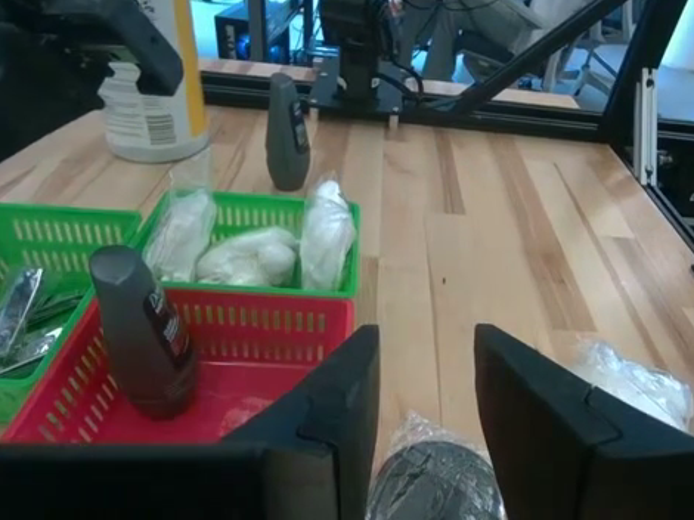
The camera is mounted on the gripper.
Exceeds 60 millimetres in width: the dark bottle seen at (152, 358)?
no
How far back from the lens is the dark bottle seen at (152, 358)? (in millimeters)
Around 244 millimetres.
